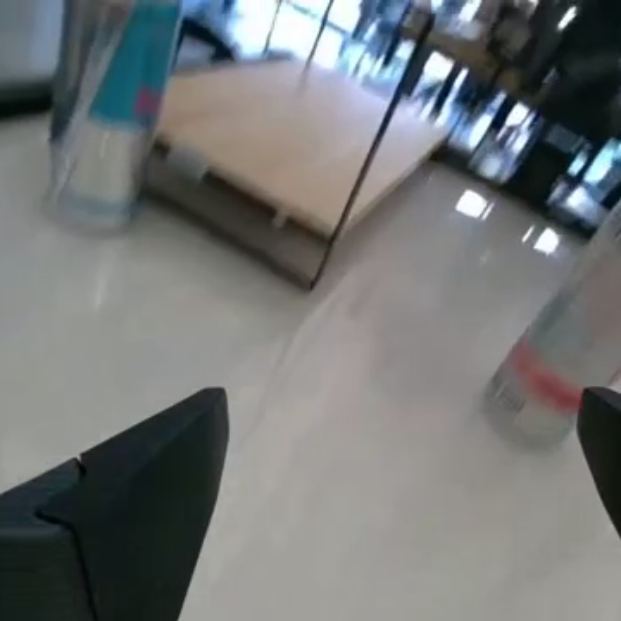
**Question:** Is the thin black post at (351,200) beyond where the jaws end up after a 100 millimetres advance along their pointing direction? Return a boolean.
**Answer:** True

**Question:** For alignment with the thin black post at (351,200), would you move the gripper left or right?
**Answer:** Left.

